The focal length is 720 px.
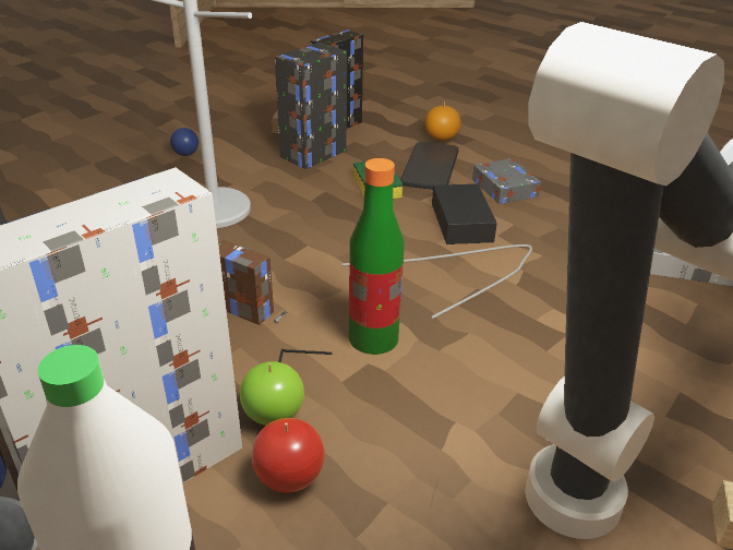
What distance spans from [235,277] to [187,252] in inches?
11.66

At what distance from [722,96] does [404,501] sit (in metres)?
1.248

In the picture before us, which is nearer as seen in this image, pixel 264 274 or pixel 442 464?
pixel 442 464

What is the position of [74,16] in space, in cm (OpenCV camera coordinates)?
(-79.5, -70.2, 192.7)

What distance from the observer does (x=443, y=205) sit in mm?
1058

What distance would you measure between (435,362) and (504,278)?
0.195 meters

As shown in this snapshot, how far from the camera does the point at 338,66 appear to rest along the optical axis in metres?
1.175

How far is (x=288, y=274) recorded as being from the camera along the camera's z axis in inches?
38.09

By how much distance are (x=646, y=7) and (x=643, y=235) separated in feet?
6.304

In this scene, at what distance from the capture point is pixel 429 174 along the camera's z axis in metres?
1.195

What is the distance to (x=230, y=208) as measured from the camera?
1.079 m

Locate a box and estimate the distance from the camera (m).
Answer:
(107,299), 0.528 m

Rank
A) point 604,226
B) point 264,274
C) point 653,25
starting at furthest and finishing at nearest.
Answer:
point 653,25
point 264,274
point 604,226

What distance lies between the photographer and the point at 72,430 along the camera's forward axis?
1.204ft

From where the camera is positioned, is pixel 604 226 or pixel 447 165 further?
pixel 447 165

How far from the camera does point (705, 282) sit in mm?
972

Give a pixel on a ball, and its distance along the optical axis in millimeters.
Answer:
[184,141], 1219 millimeters

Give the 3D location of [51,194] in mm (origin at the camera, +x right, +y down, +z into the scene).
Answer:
(-504, -128, 1132)

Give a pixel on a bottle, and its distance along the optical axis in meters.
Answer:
(375, 265), 0.766 meters

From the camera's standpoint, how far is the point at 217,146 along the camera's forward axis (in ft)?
4.215
